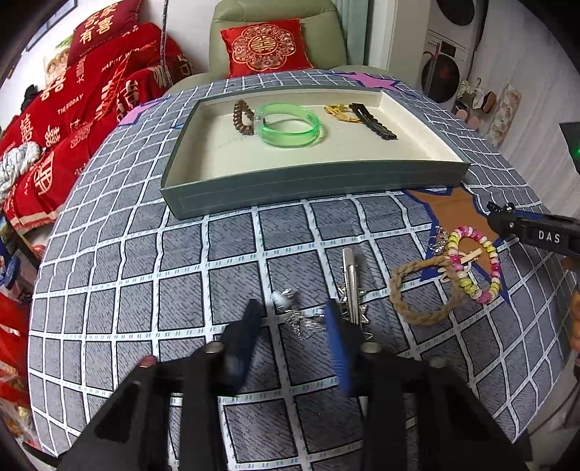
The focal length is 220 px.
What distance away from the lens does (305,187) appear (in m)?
0.163

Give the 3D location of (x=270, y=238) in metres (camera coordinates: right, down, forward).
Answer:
(-0.015, -0.007, 0.154)

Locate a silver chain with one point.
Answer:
(301, 319)

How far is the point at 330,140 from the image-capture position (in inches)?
8.73

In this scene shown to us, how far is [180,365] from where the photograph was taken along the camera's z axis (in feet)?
0.223

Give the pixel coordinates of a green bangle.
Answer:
(290, 125)

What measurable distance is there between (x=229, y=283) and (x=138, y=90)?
3.268 feet

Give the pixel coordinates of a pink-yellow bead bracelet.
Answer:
[475, 268]

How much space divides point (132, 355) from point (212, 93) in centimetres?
46.5

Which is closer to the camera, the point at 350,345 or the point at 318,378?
the point at 350,345

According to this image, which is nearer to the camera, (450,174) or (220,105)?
(450,174)

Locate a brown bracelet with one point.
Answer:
(242,118)

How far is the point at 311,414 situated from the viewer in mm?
94

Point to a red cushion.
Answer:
[266, 45]

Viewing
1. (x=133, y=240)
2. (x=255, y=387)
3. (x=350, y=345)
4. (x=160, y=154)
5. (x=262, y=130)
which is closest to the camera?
(x=350, y=345)

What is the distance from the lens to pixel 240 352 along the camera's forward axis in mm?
76

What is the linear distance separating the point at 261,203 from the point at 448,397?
166 mm

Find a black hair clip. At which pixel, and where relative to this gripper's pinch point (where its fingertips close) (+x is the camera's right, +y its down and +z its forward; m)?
[373,121], offset (0.107, -0.200, 0.115)

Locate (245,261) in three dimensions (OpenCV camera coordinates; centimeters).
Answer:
(-3.1, 0.9, 14.4)

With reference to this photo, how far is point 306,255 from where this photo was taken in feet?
0.479

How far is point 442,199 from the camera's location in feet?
0.588

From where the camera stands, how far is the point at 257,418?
0.303 ft

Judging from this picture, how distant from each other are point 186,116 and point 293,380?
0.387m
